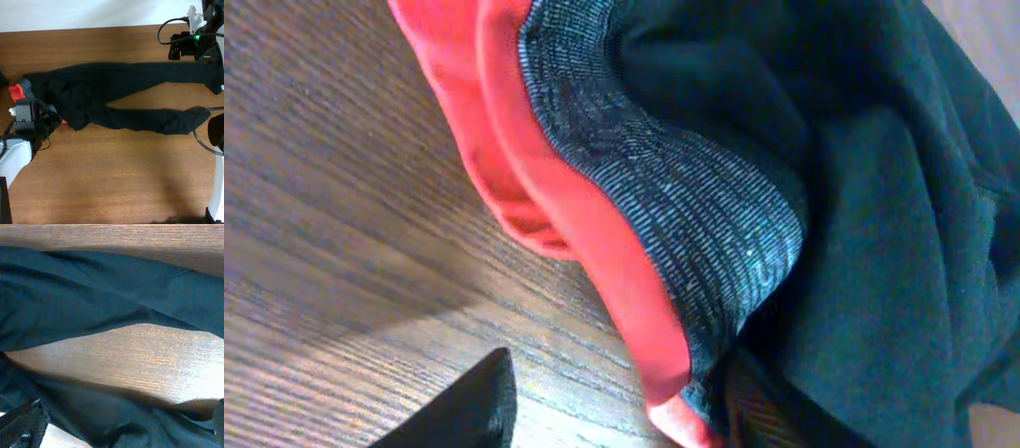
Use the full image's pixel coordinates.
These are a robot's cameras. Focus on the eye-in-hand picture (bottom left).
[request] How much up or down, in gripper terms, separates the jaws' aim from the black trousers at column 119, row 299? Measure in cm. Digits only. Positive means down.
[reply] -0.4
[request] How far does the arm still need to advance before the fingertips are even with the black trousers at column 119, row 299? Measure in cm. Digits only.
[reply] 19.2
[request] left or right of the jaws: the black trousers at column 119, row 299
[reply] left
